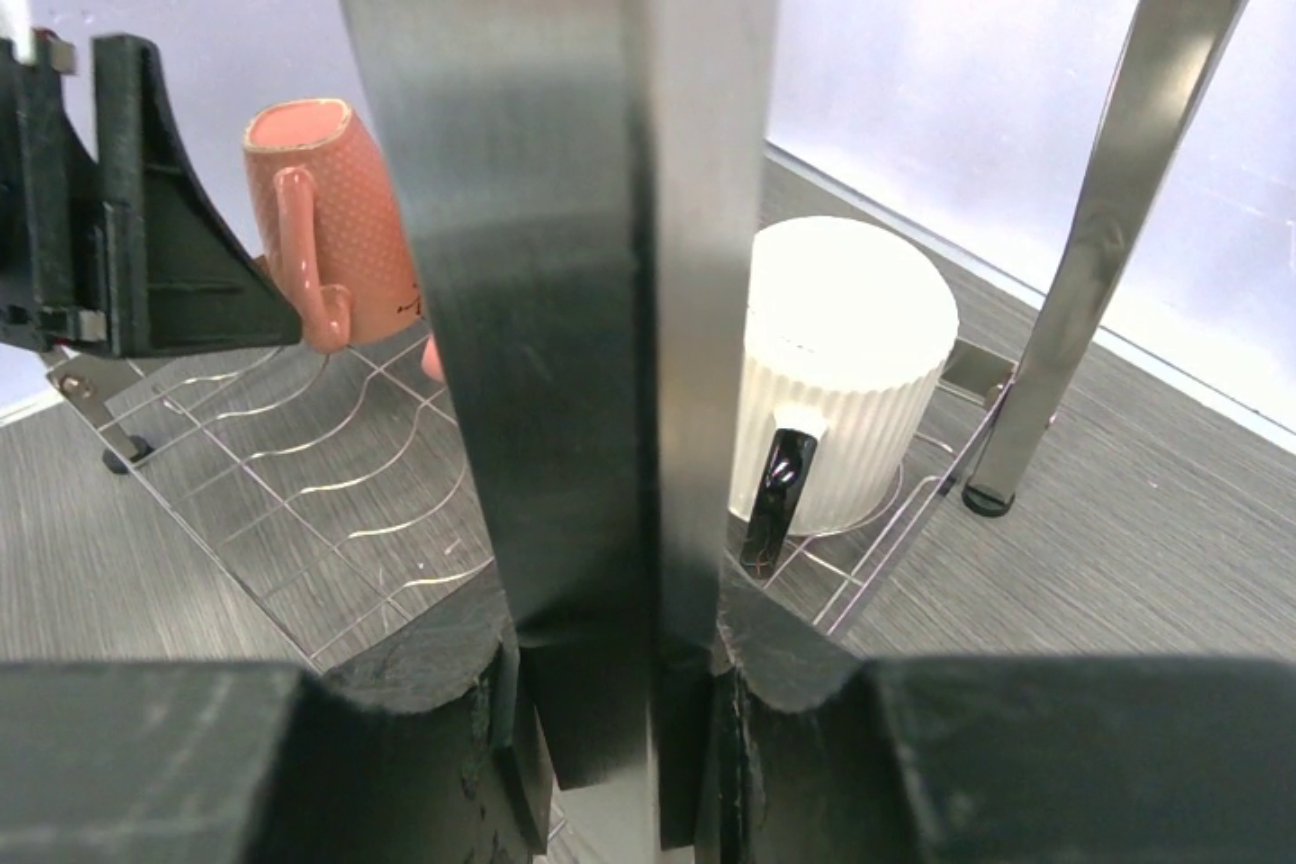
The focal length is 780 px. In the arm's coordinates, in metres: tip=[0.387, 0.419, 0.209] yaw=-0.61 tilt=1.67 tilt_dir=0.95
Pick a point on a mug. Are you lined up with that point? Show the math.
Mug: pixel (854, 305)
Where the gripper would land if lowered straight down: (645, 860)
Gap right in the picture ≈ 0.077 m
Gap up in the picture ≈ 0.128 m
Picture right, in the arm's axes = (cos(yaw), sin(yaw)) = (cos(-0.61), sin(-0.61)) = (0.820, -0.573)
Picture up, in the arm's axes = (-sin(yaw), cos(yaw)) = (0.573, 0.820)
Move = gap right * picture right + gap up * picture up = 0.077 * (0.820, -0.573) + 0.128 * (0.573, 0.820) = (0.136, 0.061) m
Goal = tip + move = (0.387, 0.419) + (0.136, 0.061) = (0.523, 0.480) m
Length of the move = sqrt(0.136^2 + 0.061^2) = 0.149 m
Lined up (within 0.02 m)? 0.149 >= 0.02, so no
